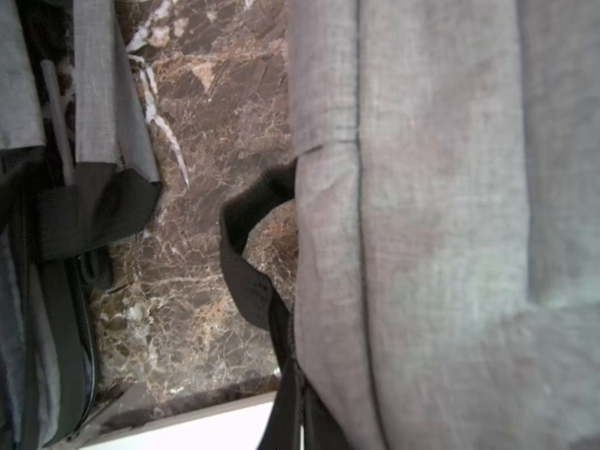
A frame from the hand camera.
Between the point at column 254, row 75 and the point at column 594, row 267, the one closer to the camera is the point at column 594, row 267.
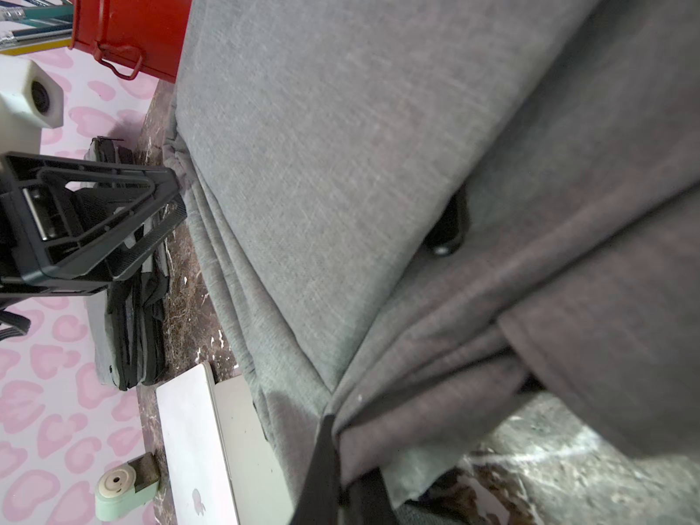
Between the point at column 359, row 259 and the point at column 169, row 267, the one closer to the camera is the point at column 359, row 259.
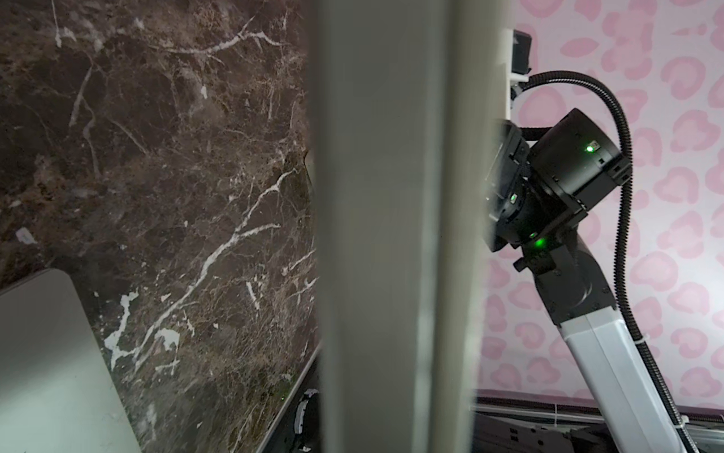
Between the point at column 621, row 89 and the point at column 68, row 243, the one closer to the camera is the point at column 68, row 243.
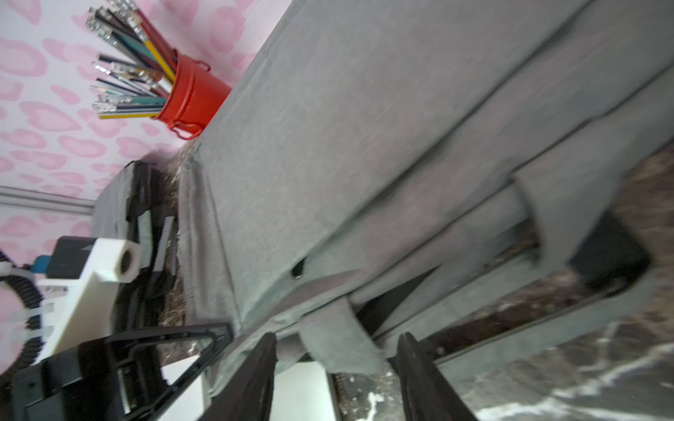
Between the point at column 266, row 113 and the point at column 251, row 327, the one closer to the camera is the point at column 251, row 327.
